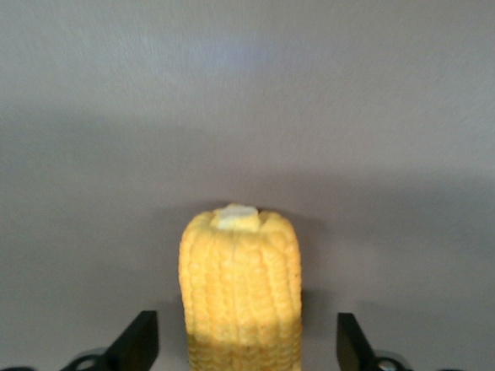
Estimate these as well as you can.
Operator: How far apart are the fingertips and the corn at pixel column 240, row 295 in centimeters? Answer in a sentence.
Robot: The Euclidean distance from the gripper fingertips to the corn at pixel column 240, row 295 is 4.9 centimeters.
